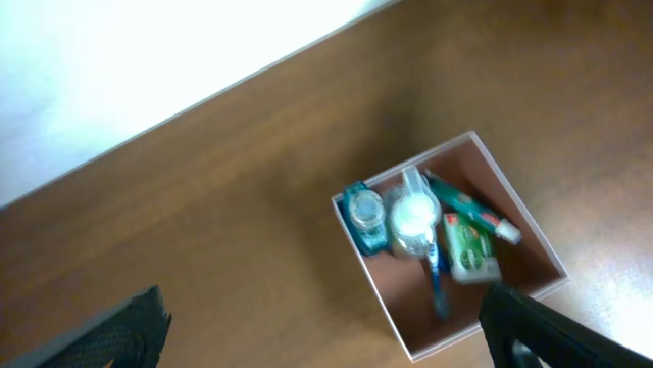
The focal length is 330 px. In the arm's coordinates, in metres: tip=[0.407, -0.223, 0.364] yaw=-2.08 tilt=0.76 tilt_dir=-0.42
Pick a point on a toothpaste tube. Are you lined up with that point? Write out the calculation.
Toothpaste tube: at (445, 192)
Where the gripper would land if lowered straight down: (346, 291)
Offset right in the picture: about 0.133 m
Offset up in the picture: about 0.128 m
Picture right, in the arm's axes = (cos(yaw), sin(yaw)) = (cos(-2.08), sin(-2.08)) = (-0.487, -0.873)
Picture up, in the arm's axes = (-sin(yaw), cos(yaw)) = (0.873, -0.487)
Move = offset right * picture right + offset up * picture up = 0.133 * (-0.487, -0.873) + 0.128 * (0.873, -0.487) = (0.047, -0.178) m
Target = tip + move = (0.407, -0.223) + (0.047, -0.178) = (0.454, -0.401) m
Distance to move = sqrt(0.047^2 + (-0.178)^2) = 0.184 m
Lined up (within 0.02 m)? 0.184 >= 0.02, so no
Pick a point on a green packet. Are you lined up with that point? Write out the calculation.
Green packet: at (474, 264)
Where the gripper would land if lowered straight down: (346, 291)
Offset right in the picture: about 0.162 m
Offset up in the picture: about 0.034 m
Picture right, in the arm's axes = (cos(yaw), sin(yaw)) = (cos(-2.08), sin(-2.08)) = (-0.487, -0.873)
Picture up, in the arm's axes = (-sin(yaw), cos(yaw)) = (0.873, -0.487)
Move = offset right * picture right + offset up * picture up = 0.162 * (-0.487, -0.873) + 0.034 * (0.873, -0.487) = (-0.049, -0.158) m
Target = tip + move = (0.407, -0.223) + (-0.049, -0.158) = (0.358, -0.381) m
Distance to move = sqrt((-0.049)^2 + (-0.158)^2) = 0.165 m
Lined up (within 0.02 m)? 0.165 >= 0.02, so no
